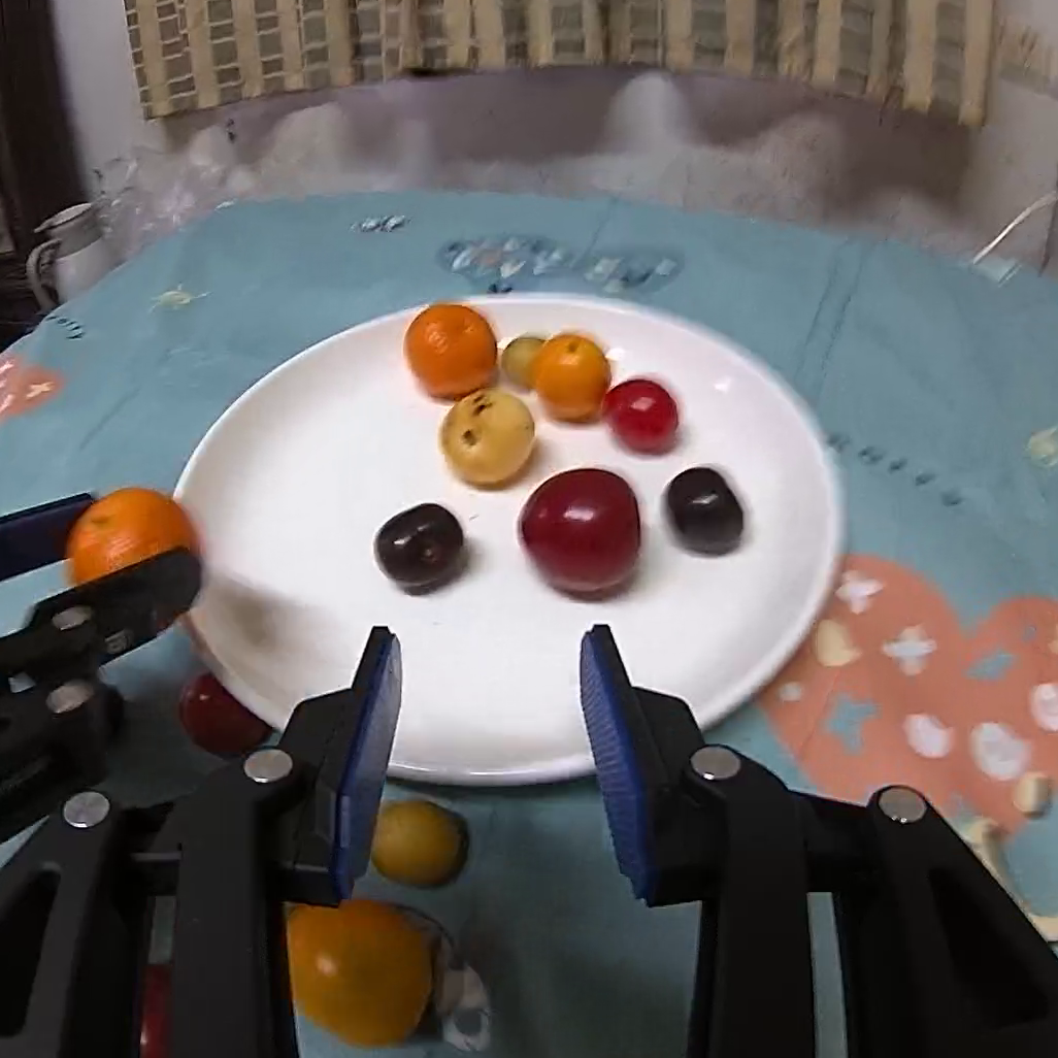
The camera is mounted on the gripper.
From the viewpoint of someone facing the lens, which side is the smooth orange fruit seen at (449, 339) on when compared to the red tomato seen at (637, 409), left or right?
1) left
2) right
2) right
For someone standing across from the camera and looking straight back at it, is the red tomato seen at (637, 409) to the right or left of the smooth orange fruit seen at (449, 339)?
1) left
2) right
1) left
